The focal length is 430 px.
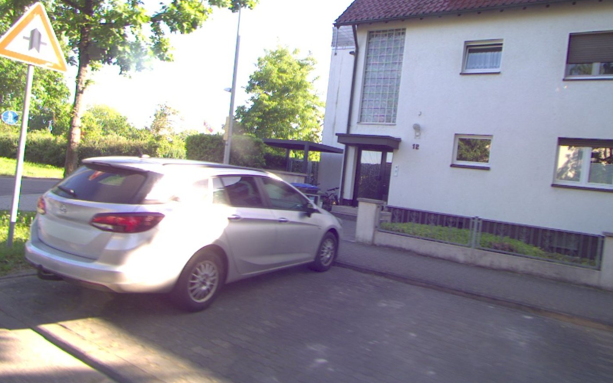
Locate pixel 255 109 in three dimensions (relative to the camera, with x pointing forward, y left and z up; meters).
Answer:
(33.88, 3.97, 6.24)

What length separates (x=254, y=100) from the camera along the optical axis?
36135mm

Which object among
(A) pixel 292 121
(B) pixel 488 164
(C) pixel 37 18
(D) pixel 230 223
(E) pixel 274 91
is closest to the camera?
(D) pixel 230 223

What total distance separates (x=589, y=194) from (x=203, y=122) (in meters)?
33.1

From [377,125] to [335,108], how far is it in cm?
415

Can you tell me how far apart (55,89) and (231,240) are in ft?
83.2

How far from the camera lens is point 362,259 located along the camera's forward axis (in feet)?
25.0

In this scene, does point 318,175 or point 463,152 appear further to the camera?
point 318,175

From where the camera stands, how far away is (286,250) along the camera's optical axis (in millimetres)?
5660

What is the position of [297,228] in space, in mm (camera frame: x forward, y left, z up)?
(5800, 116, -481)

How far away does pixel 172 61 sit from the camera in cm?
880

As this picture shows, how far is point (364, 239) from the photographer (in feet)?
30.2

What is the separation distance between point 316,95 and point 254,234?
3090cm

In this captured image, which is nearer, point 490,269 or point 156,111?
point 490,269

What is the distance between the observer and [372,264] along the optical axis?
7217 millimetres

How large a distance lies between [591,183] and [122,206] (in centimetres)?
1189

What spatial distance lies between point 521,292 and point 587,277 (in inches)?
68.1

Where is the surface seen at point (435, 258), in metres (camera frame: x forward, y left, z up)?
(8.30, -2.52, -1.26)

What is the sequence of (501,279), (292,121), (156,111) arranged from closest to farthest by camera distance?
(501,279), (156,111), (292,121)

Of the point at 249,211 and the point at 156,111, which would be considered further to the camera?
the point at 156,111

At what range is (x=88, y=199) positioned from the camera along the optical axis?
4099 mm

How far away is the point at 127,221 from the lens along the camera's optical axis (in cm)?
385

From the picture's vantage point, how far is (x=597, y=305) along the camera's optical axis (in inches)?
231
